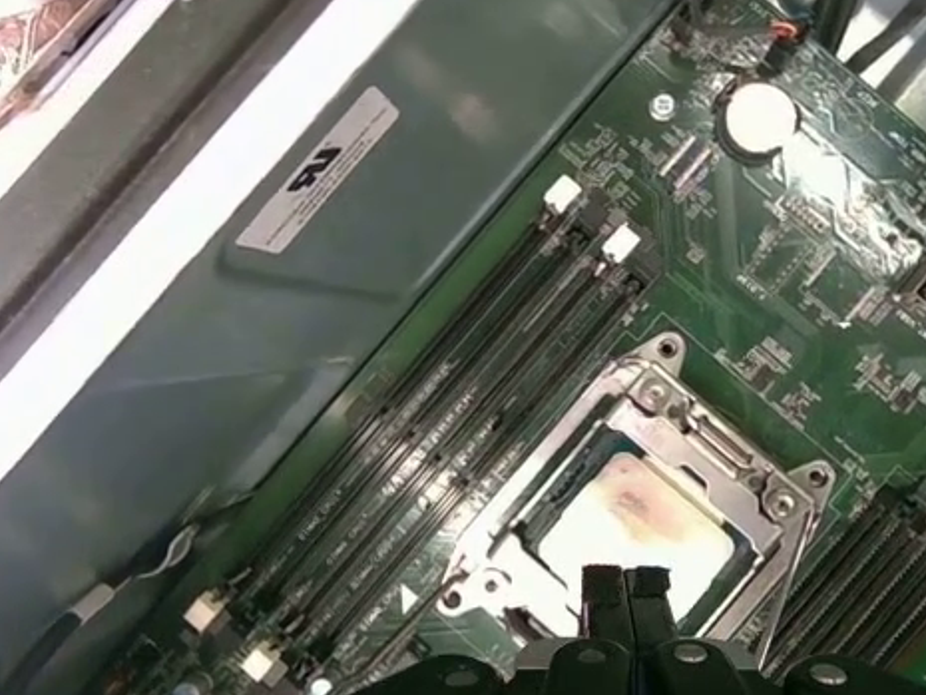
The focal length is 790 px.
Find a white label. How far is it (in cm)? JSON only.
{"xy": [309, 188], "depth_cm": 11.9}
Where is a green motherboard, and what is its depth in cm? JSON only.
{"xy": [871, 317], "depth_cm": 22.6}
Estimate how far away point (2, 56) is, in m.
0.250
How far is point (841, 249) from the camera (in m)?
0.226
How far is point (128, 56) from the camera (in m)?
0.079
